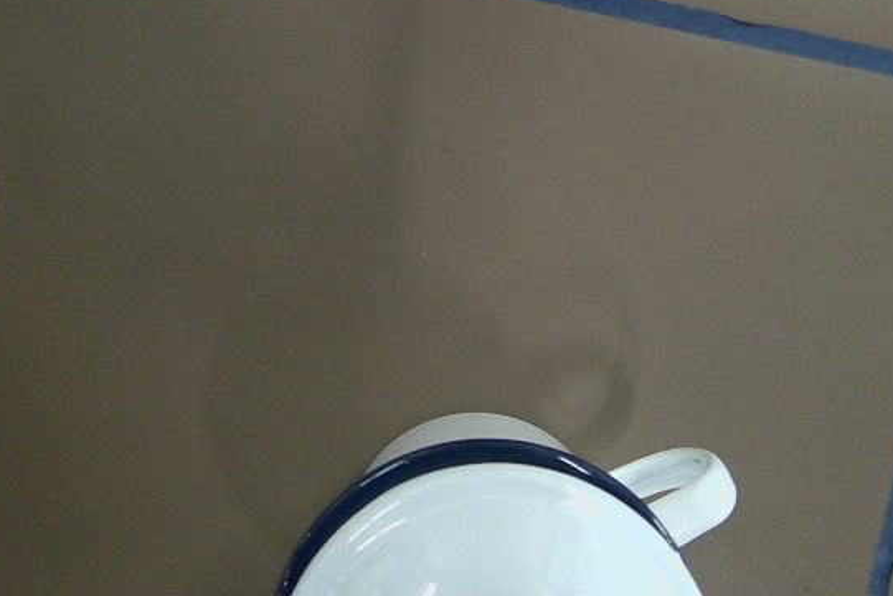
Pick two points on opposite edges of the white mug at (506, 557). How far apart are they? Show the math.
True size ≈ 9.5 cm
Endpoints: (291, 557), (680, 557)
Size in pixels = 680 − 291 = 389 px
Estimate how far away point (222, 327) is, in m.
0.289
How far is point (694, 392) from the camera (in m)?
0.289
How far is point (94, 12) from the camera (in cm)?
28.8
